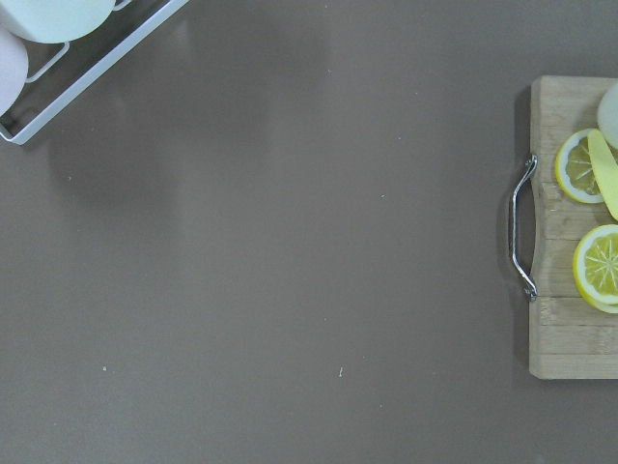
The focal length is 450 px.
Checking: how far is pixel (162, 417) from my camera right now? (Unit: cm) Number only.
36.0

Given pixel (1, 181) and pixel (37, 40), return the one closer to the camera.
pixel (37, 40)

Find the distance between pixel (256, 434) and the camera. (Unit: cm) Number only.
36.2

How far from the camera would you say pixel (491, 67) is? (Unit: cm) Number only.
36.9

In three-dimensional space, how far apart are pixel (1, 181) and pixel (491, 67)? (Unit: cm) Number only.
40.8

What's the depth of pixel (444, 388) in this frame? (Unit: cm) Number only.
36.6

Guess how far pixel (215, 414) is from the lens. (Unit: cm) Number only.
36.1

